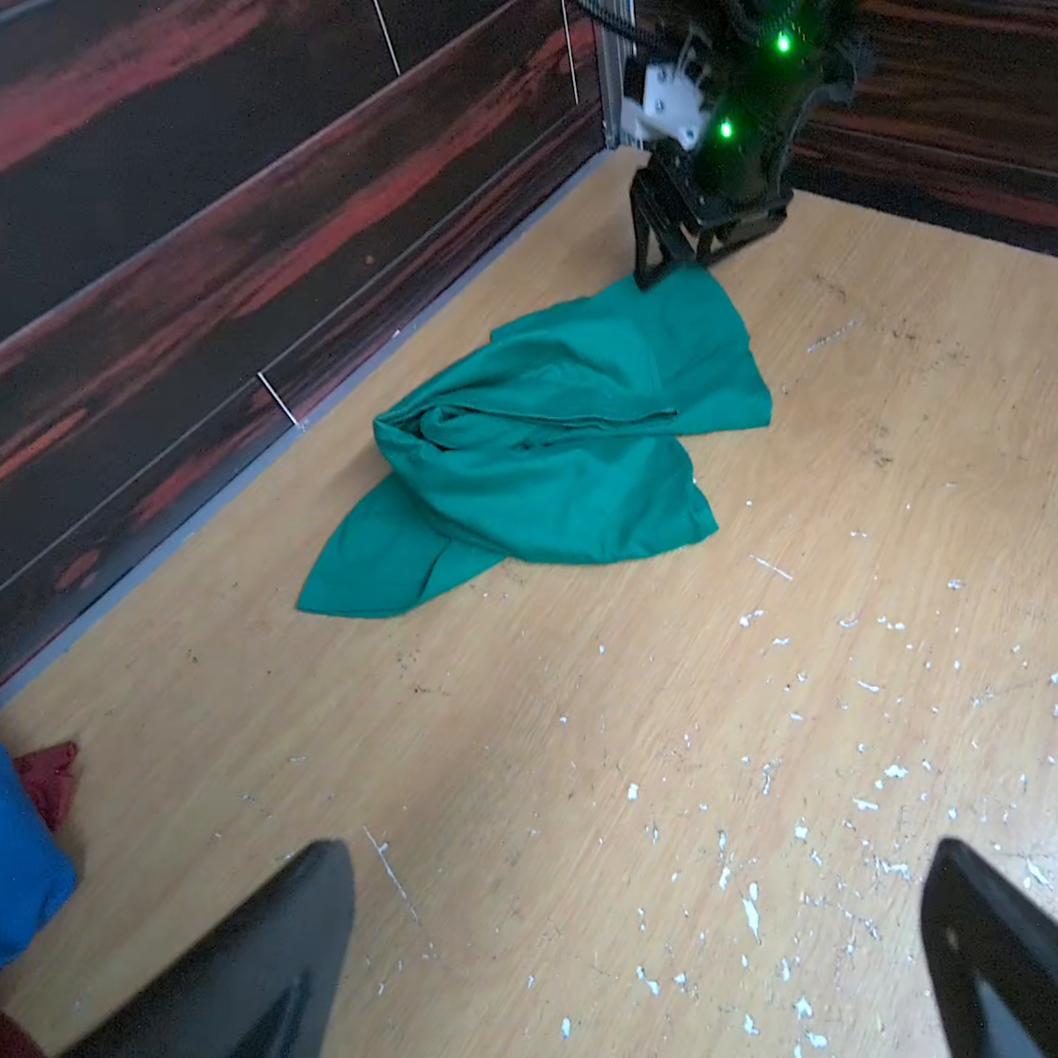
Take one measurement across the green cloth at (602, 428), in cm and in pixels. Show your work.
Real span ~ 33.0 cm
Opposite edges: (355, 507), (760, 379)
Span in pixels = sqrt((760 - 355)**2 + (507 - 379)**2) = 425 px
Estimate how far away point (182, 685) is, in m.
0.392
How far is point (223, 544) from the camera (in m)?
0.452
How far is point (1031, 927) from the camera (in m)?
0.068
